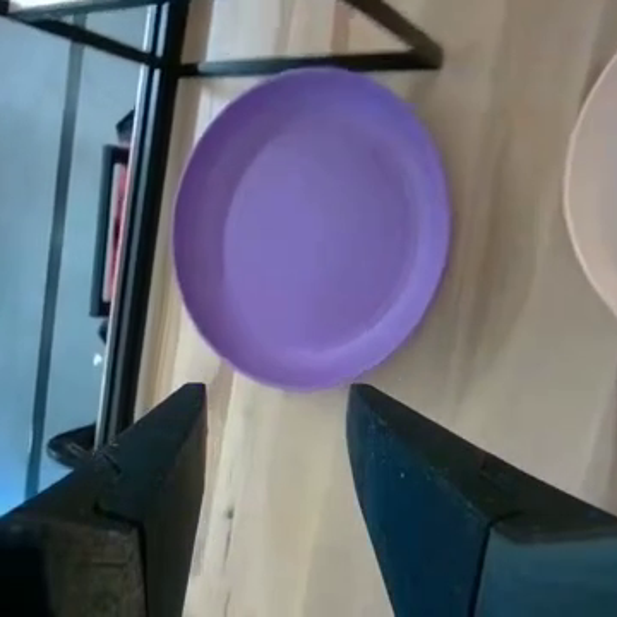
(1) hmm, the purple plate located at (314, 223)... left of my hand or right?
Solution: Easy: right.
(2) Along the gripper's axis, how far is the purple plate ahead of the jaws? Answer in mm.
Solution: Roughly 262 mm.
